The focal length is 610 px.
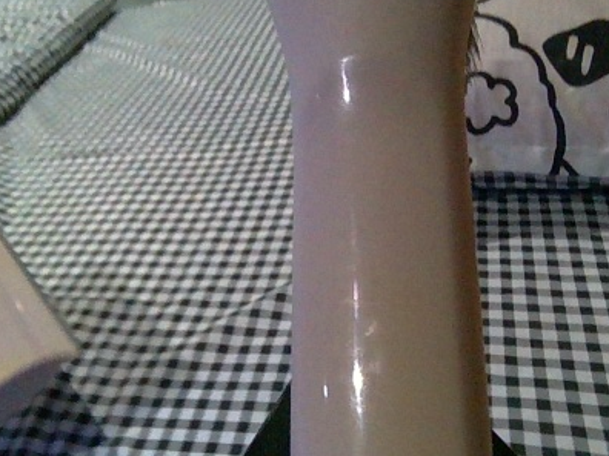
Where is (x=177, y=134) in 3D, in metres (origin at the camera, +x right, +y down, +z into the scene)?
(-0.190, -0.140, 0.928)

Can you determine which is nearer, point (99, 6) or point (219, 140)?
point (219, 140)

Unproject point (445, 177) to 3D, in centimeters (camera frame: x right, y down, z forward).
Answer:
(1.8, -0.6, 7.9)

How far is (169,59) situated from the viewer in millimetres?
1186

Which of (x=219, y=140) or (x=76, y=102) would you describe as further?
(x=76, y=102)

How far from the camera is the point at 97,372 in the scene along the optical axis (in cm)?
56.3

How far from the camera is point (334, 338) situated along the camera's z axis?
0.238 feet

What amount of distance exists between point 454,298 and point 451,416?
0.014 metres

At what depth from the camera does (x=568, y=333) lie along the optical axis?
1.651 ft

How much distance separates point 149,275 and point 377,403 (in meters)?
0.624

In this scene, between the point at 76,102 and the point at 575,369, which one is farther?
the point at 76,102

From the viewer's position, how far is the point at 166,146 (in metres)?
0.902

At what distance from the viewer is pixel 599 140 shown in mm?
564

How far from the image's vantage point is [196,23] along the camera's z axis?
1.332 metres

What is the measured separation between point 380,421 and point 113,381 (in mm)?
530

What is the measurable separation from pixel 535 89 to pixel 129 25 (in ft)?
3.538

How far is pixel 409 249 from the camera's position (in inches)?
2.92

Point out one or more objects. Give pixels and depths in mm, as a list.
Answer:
- brush handle (383, 237): 75 mm
